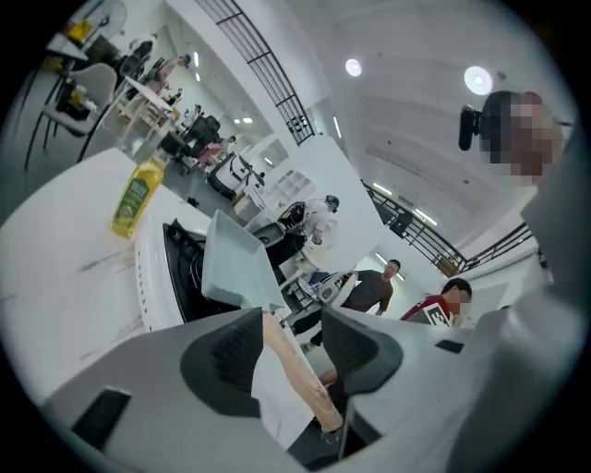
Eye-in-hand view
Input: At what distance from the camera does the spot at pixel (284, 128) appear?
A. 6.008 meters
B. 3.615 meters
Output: B
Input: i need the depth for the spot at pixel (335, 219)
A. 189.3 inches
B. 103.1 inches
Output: B
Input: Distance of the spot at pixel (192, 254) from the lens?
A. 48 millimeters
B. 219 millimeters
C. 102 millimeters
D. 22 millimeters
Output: B
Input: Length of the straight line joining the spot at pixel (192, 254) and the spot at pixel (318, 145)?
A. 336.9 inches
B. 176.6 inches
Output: B
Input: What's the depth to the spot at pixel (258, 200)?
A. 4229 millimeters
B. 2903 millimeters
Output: B
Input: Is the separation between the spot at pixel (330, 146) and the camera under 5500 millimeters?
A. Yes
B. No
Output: A
